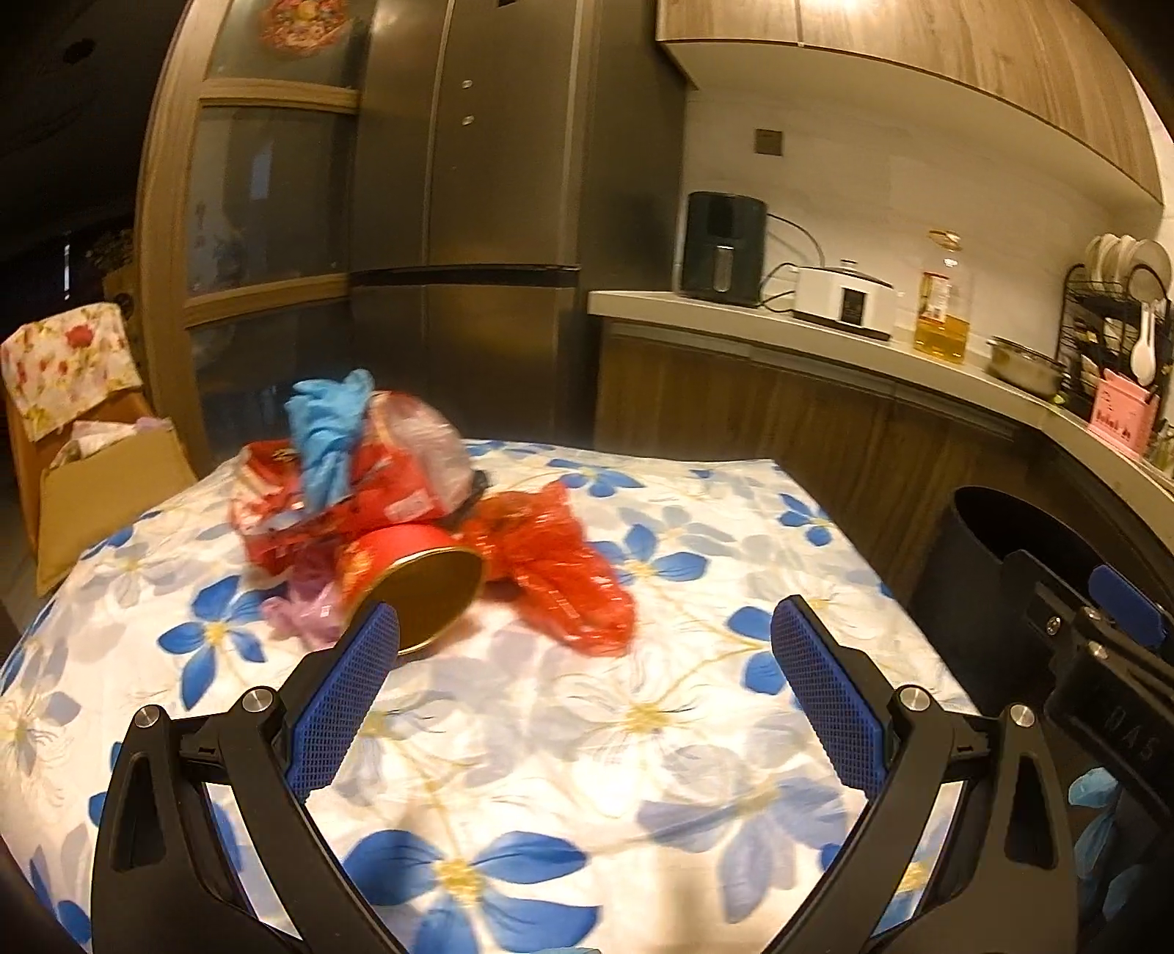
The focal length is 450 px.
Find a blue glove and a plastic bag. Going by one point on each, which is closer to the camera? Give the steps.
Blue glove: at (323, 412), depth ≈ 22.0 cm
Plastic bag: at (527, 538), depth ≈ 25.8 cm
Depths: 22.0 < 25.8
Closer to the camera: blue glove
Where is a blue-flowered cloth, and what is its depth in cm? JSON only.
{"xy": [523, 793], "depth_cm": 16.3}
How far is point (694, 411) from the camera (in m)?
0.903
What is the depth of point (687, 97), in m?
1.039
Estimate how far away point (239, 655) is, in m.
0.190
